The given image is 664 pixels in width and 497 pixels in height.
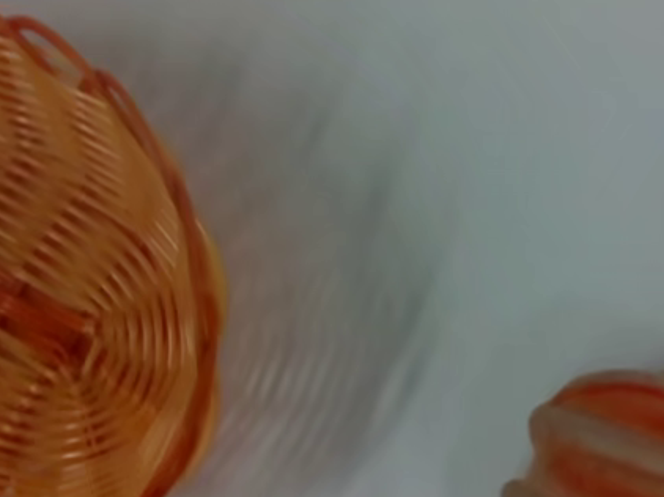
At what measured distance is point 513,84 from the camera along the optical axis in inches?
10.12

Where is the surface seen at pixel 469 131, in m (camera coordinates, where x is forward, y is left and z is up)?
(0.258, -0.037, 0.032)

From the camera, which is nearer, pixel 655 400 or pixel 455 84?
pixel 655 400

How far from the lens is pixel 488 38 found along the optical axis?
0.861ft

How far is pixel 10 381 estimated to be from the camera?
0.27 m

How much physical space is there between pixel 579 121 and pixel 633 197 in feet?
0.08

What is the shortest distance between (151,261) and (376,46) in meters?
0.09

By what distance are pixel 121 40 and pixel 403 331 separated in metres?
0.13

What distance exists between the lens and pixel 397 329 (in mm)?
251

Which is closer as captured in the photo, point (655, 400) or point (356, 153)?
point (655, 400)

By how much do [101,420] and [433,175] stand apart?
0.11m

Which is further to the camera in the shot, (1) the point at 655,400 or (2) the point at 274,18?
(2) the point at 274,18

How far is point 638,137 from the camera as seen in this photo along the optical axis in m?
0.24

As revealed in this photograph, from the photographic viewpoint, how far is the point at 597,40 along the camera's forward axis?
0.25 m

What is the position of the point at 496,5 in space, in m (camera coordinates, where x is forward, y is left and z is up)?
(0.264, -0.045, 0.067)

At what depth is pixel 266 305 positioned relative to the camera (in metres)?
0.26

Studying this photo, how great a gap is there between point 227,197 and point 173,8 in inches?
2.50

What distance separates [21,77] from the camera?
0.932ft

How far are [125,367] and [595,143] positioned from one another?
0.14m

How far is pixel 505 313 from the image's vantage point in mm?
243

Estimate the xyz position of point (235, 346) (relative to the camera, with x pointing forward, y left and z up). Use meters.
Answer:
(0.263, 0.027, -0.027)
